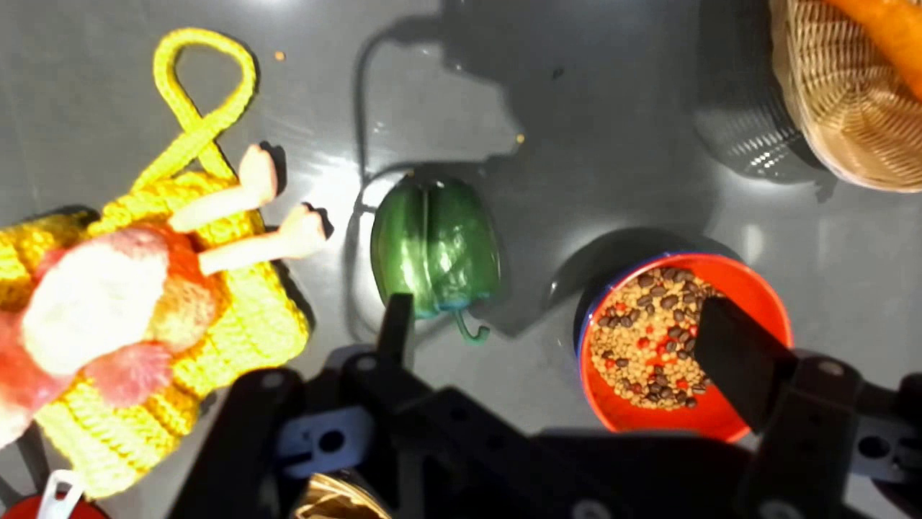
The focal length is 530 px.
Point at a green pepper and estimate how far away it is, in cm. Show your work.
Position in the image: (435, 245)
Opposite edges: (419, 180), (445, 312)
Apparent size = √((445 - 419)² + (312 - 180)²) = 135 px
True size ≈ 7.9 cm
Depth = focal length × true size / apparent size = 530 × 7.9 / 135 = 31.0 cm
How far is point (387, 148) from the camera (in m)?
0.357
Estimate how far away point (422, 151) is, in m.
0.359
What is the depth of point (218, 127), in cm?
33.7
